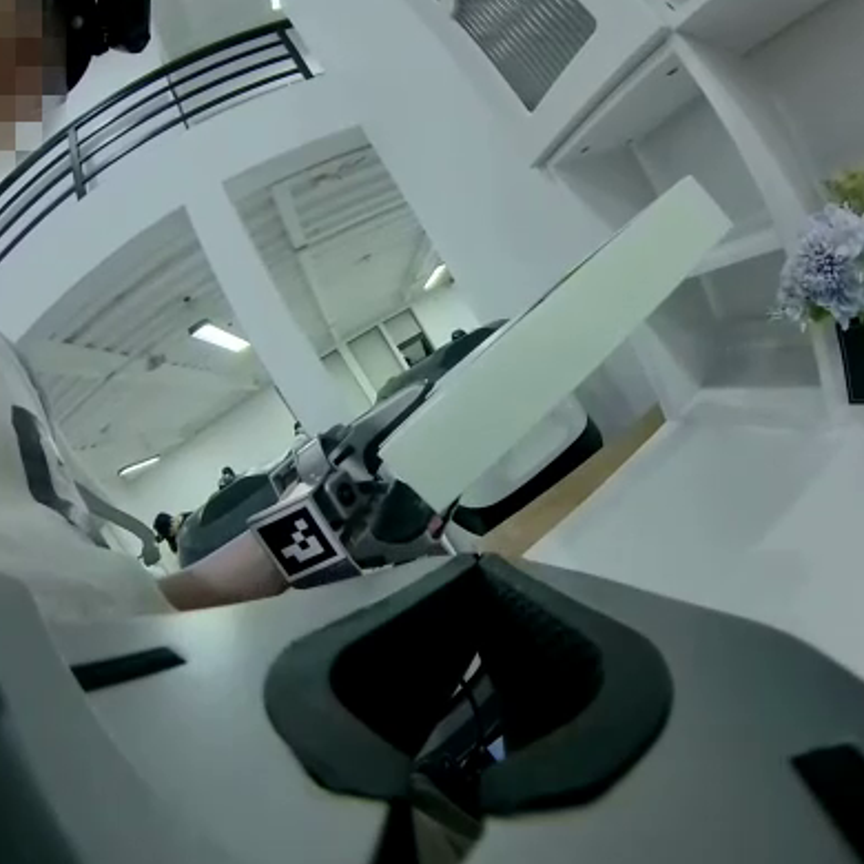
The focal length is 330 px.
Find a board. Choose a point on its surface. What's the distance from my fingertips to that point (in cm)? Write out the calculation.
Where the fingertips would meet: pixel (458, 553), depth ~ 10.7 cm
Board: pixel (548, 351), depth ~ 22.0 cm
Forward = object depth - fingertip depth = 22.0 - 10.7 = 11.3 cm
Right of the fingertips ~ 5.3 cm
Down from the fingertips ~ -8.2 cm
Straight-line distance = sqrt(forward**2 + right**2 + down**2) = sqrt(11.3**2 + 5.3**2 + (-8.2)**2) = 14.9 cm
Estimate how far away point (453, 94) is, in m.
0.807
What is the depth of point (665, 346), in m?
0.532
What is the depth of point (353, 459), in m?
0.271
